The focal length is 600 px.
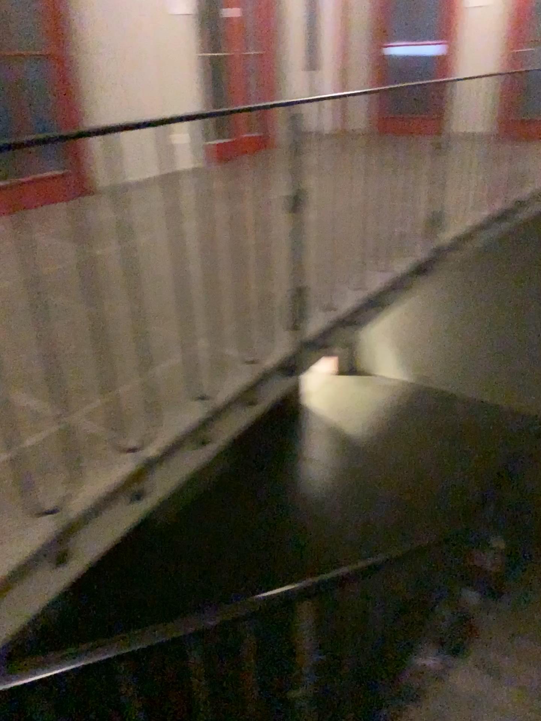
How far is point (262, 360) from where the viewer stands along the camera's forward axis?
233cm

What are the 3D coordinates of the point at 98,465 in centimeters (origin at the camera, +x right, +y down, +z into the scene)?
(-51, 34, 180)

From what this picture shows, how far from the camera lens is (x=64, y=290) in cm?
310

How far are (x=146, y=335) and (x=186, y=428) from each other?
0.76 metres

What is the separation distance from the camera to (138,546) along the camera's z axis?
169cm

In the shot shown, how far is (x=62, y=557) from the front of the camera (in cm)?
160

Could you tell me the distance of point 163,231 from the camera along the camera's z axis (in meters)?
4.07

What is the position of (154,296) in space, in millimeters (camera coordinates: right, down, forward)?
(-565, -281, 2951)

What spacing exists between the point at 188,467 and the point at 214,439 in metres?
0.15

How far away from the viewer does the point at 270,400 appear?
2027mm

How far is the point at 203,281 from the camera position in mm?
3111

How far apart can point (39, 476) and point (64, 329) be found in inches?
42.9

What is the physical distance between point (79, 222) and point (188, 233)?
1.03 meters

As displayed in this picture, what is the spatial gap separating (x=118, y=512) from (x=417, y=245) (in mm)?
2698

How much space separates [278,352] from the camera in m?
2.40

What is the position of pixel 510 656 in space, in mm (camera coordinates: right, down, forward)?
(1286, 1623, 3191)

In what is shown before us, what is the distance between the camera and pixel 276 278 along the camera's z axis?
10.3ft
